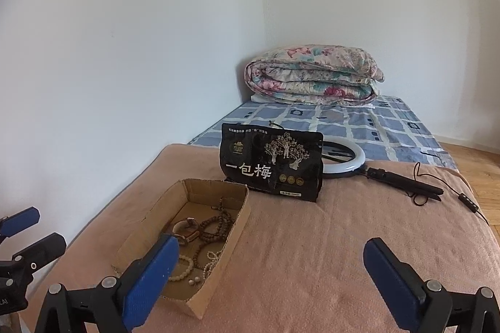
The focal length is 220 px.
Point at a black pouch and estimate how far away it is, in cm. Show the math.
Location: (280, 161)
Edges: (267, 192), (274, 128)
Span in the image = sqrt((274 - 267)**2 + (192 - 128)**2) = 64 px
Physical span ~ 14.4 cm
Distance = focal length * physical span / span in the image = 220 * 14.4 / 64 = 49.5 cm
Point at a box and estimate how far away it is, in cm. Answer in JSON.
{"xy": [189, 197], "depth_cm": 48.9}
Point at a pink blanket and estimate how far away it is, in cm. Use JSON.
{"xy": [296, 315], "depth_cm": 26.6}
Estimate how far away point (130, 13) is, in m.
0.429
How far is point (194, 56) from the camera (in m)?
0.779
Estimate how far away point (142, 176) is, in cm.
59.8
